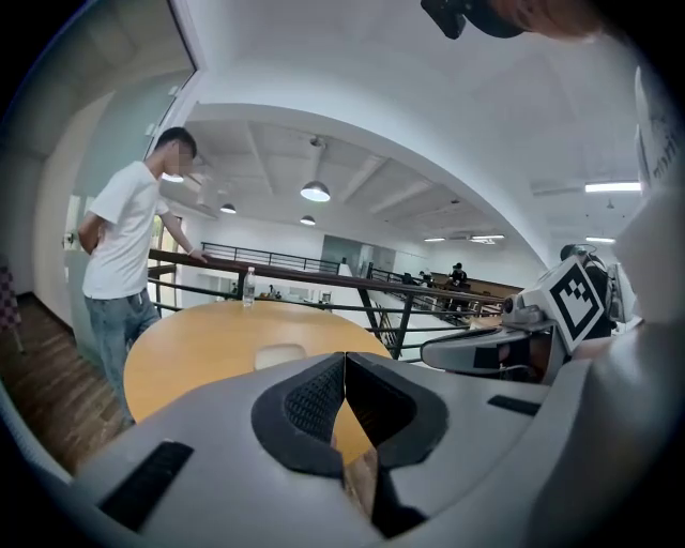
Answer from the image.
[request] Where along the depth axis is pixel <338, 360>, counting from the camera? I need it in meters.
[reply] Roughly 0.1m
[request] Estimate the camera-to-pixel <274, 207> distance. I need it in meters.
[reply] Roughly 5.6m
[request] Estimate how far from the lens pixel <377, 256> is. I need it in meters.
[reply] Roughly 7.1m
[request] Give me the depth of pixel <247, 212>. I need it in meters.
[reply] Roughly 5.4m
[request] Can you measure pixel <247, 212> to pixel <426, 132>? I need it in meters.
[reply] Roughly 6.2m
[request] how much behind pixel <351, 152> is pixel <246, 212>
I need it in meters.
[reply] Roughly 2.2m
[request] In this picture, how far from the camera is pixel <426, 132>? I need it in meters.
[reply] Roughly 1.2m
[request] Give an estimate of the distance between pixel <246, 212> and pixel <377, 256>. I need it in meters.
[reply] Roughly 5.7m
